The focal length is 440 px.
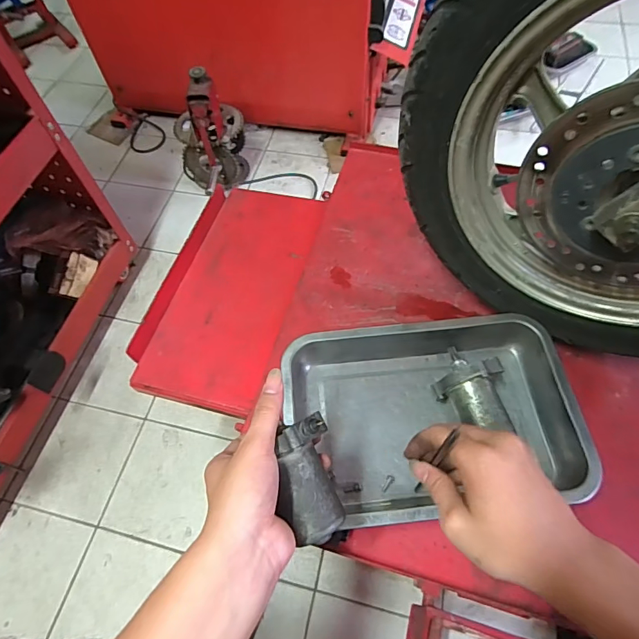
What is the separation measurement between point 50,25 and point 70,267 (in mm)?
1252

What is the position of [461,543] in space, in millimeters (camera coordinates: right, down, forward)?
(97, 153, 297)

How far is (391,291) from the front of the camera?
1.942 ft

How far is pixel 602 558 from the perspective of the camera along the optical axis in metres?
0.27

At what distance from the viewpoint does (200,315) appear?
600 mm

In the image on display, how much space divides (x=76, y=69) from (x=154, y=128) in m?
0.50

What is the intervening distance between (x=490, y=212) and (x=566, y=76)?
41.92 inches

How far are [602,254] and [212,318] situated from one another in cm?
45.7

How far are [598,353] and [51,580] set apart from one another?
910mm

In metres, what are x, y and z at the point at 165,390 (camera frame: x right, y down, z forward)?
(-0.197, 0.091, 0.557)

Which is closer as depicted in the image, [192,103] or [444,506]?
[444,506]

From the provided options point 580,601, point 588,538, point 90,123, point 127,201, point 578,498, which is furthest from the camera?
point 90,123

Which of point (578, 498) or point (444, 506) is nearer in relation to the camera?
point (444, 506)

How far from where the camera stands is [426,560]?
42.5 cm

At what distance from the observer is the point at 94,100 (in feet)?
4.48

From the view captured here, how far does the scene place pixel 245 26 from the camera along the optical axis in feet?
4.01

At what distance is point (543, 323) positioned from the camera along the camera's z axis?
503mm

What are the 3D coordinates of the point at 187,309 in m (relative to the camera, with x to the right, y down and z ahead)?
(-0.183, -0.014, 0.603)

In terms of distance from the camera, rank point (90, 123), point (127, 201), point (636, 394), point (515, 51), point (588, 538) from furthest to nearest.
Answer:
point (90, 123)
point (127, 201)
point (636, 394)
point (515, 51)
point (588, 538)

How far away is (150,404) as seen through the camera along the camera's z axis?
2.879 feet

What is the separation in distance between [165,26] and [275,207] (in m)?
0.86

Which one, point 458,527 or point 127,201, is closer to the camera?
point 458,527

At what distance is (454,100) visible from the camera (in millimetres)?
388
